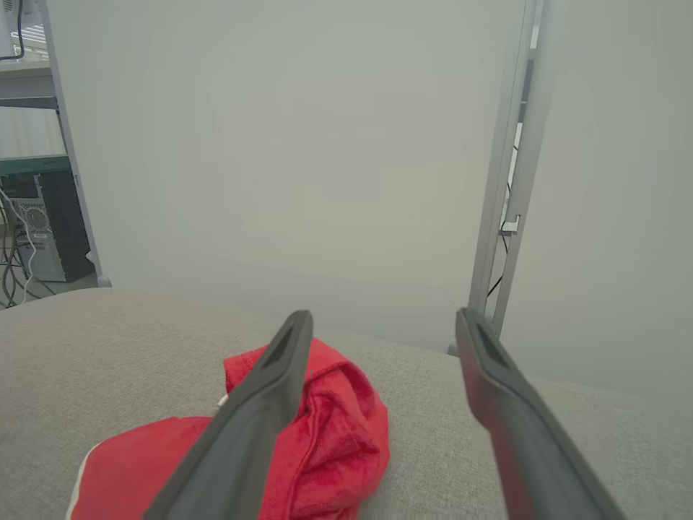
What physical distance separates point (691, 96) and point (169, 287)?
1108 mm

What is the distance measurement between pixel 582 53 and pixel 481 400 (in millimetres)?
631

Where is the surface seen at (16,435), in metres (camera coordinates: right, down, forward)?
(-0.257, 0.136, 0.288)

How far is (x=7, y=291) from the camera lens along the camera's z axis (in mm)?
1498

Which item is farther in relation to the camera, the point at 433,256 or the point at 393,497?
the point at 433,256

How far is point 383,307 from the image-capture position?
74.2cm

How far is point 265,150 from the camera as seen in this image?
0.736 metres

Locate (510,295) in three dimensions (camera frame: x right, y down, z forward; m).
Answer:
(0.308, 0.068, 0.648)

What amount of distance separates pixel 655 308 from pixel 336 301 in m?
0.584

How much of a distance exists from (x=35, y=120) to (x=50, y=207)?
0.916m

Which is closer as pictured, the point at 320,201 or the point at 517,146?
the point at 517,146

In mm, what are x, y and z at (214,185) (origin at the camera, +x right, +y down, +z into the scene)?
(-286, -163, 807)

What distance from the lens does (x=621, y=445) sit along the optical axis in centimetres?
28.5

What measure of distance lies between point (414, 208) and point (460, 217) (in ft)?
0.283

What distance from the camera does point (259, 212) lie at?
0.786 meters

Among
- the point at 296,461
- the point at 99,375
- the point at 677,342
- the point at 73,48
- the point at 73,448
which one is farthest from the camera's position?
the point at 73,48

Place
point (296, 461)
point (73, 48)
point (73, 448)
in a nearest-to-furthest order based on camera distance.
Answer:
point (296, 461) < point (73, 448) < point (73, 48)

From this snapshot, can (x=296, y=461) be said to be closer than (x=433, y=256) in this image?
Yes

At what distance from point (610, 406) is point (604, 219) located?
33.2 centimetres

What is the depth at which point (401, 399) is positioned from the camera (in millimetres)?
334

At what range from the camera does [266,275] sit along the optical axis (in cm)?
82.8

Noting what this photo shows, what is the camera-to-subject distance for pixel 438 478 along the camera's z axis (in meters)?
0.248

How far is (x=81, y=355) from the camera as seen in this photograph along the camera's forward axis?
1.302 ft
